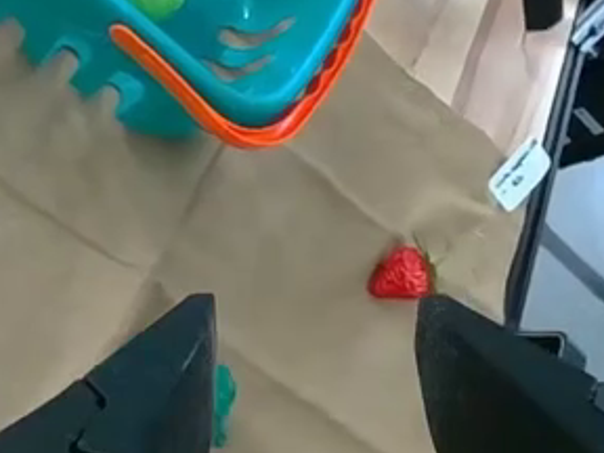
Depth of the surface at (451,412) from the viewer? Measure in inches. 3.6 inches
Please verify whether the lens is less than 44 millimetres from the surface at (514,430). no
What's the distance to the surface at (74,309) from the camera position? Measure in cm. 29.8 centimetres
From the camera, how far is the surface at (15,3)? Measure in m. 0.271 metres
